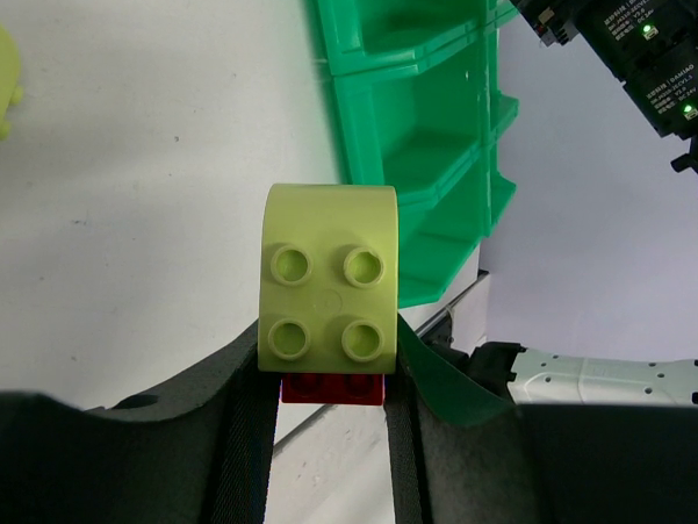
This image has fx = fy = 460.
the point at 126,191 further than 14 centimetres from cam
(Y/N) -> Y.
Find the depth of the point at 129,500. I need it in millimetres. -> About 53 millimetres.
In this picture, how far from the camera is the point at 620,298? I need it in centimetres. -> About 75.4 centimetres.
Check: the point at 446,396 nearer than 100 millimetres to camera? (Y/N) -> Y.
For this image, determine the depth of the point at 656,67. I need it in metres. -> About 0.296 metres.
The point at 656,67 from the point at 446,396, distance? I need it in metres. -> About 0.325 metres.
